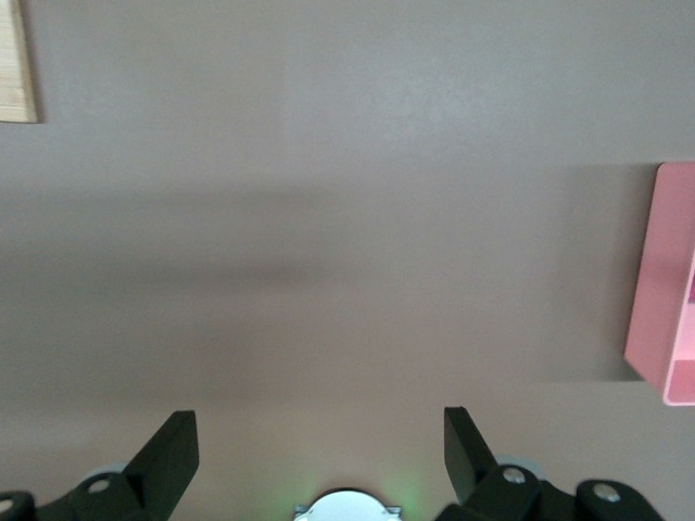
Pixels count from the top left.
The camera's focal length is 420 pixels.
- In this picture, how far from the camera is the point at (241, 320)?
Options: 63.0 centimeters | 35.6 centimeters | 111.3 centimeters
- 63.0 centimeters
- In this picture, how far from the camera is the point at (151, 367)?
Options: 65.1 centimeters | 42.1 centimeters
- 65.1 centimeters
- In this picture, how far from the camera is the point at (274, 452)?
Options: 69.5 centimeters | 134.3 centimeters
- 69.5 centimeters
- In this picture, how far from the camera is the point at (604, 22)?
Options: 77.6 centimeters | 34.7 centimeters | 51.9 centimeters | 116.1 centimeters
- 51.9 centimeters
- In this picture, how far from the camera is the point at (234, 132)?
Options: 133.2 centimeters | 55.6 centimeters | 86.1 centimeters
- 55.6 centimeters
- In this picture, how far from the camera is the point at (103, 199)?
Options: 58.0 centimeters | 13.6 centimeters | 28.1 centimeters
- 58.0 centimeters
- How far is it from the point at (194, 174) over to the point at (604, 22)?
Options: 29.3 centimeters | 56.0 centimeters
- 56.0 centimeters
